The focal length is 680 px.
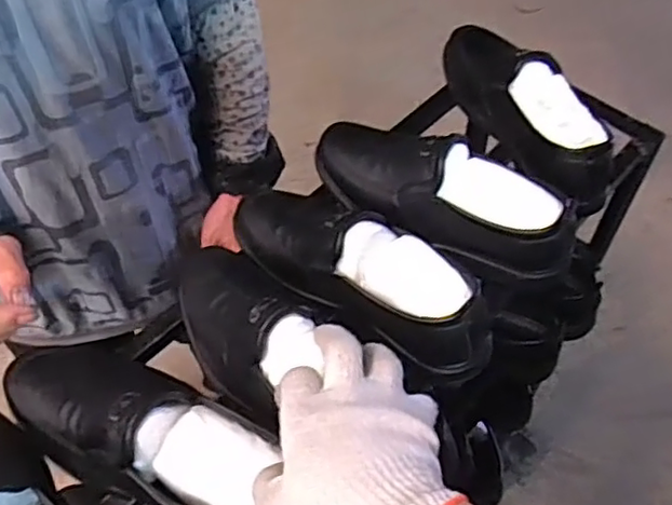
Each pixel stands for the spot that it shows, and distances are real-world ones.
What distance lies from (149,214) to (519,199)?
1.514 feet

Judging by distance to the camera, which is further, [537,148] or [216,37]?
[216,37]

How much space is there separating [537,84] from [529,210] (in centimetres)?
15.1

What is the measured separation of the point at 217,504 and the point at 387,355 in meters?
0.15

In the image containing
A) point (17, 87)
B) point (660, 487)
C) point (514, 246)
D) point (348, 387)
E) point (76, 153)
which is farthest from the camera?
point (660, 487)

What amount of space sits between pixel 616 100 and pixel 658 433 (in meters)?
1.23

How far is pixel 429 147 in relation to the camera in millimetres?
608

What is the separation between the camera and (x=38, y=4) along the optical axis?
0.62m

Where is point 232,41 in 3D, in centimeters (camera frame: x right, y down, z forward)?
(-13.2, -27.0, 86.9)

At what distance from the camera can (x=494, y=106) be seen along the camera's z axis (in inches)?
27.66

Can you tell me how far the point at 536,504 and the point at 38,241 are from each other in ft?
4.18

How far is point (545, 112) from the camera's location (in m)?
0.66

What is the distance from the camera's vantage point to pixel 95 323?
945 mm

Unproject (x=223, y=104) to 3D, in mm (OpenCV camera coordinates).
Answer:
(-148, -195, 891)

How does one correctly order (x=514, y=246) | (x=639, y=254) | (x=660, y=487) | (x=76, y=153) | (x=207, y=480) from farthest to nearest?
(x=639, y=254), (x=660, y=487), (x=76, y=153), (x=514, y=246), (x=207, y=480)

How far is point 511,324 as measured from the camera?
2.663ft

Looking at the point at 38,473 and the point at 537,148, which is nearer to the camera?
the point at 38,473

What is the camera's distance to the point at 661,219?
2124 millimetres

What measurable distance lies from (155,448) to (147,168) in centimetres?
41.8

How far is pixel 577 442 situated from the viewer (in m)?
1.64

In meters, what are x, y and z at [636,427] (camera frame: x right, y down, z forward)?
(0.719, 0.420, 1.614)

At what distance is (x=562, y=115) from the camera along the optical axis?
650 millimetres

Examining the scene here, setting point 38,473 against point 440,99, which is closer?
point 38,473
